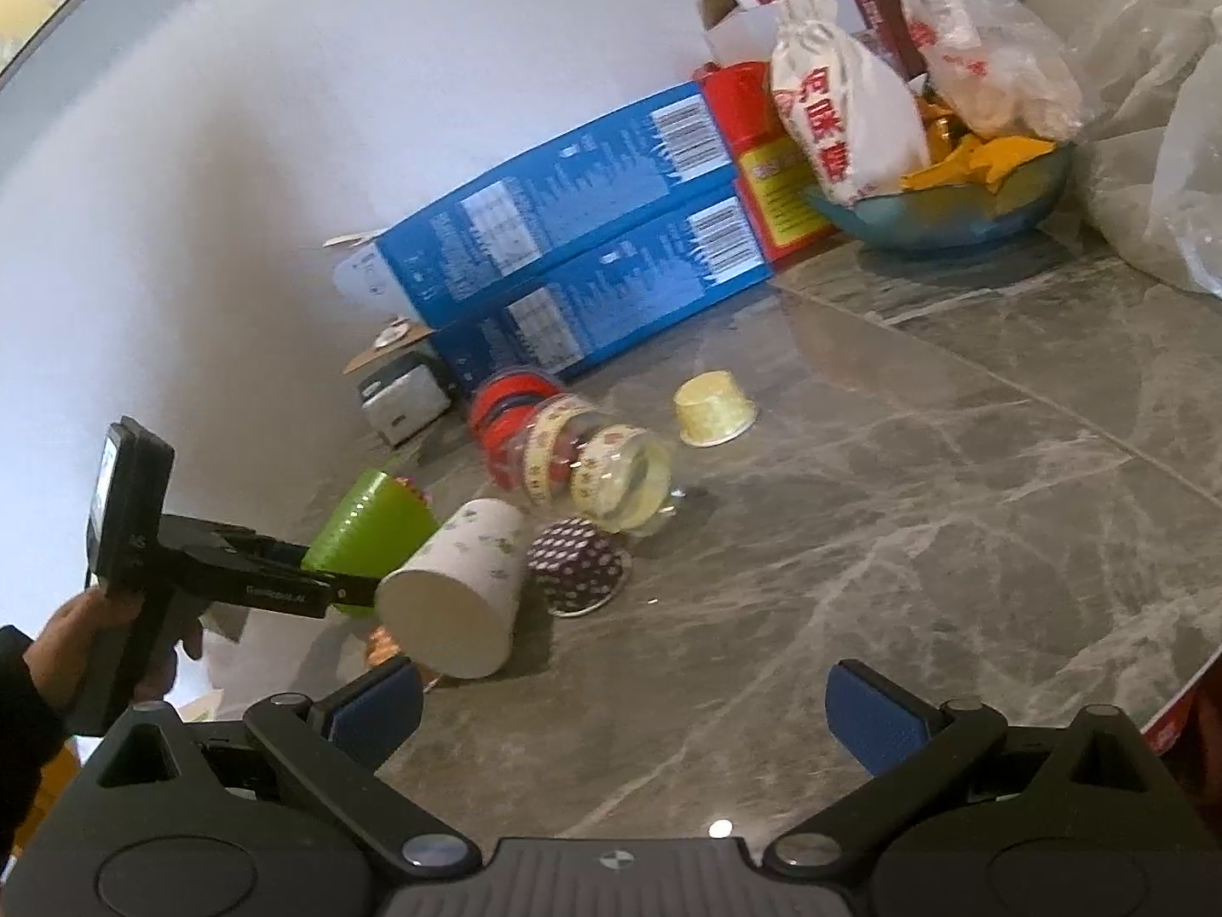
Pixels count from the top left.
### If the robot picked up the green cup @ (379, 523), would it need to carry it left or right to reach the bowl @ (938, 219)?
right

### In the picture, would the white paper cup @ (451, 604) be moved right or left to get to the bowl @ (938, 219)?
right

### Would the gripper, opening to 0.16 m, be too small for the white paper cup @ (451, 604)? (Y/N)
N

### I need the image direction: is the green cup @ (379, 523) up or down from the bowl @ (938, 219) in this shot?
down

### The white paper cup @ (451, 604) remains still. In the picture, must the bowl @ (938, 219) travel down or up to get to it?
down

